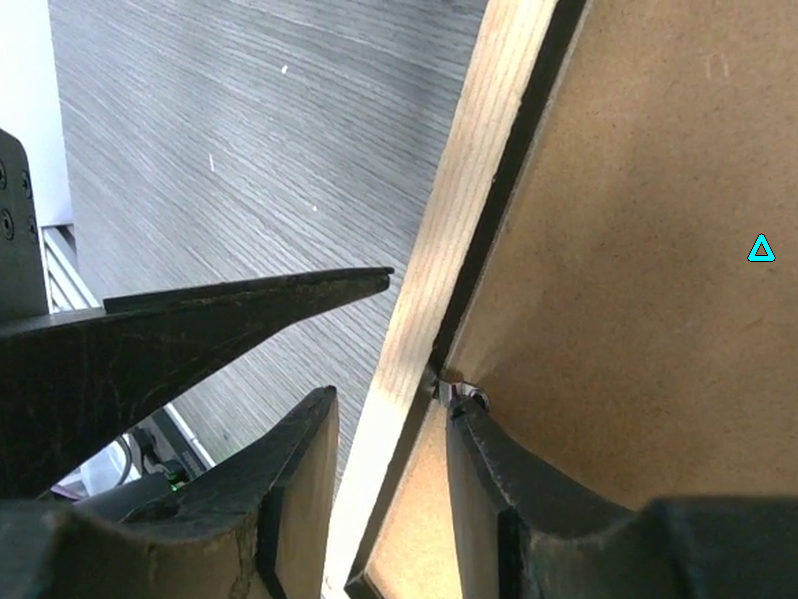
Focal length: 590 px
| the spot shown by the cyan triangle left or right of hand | right |
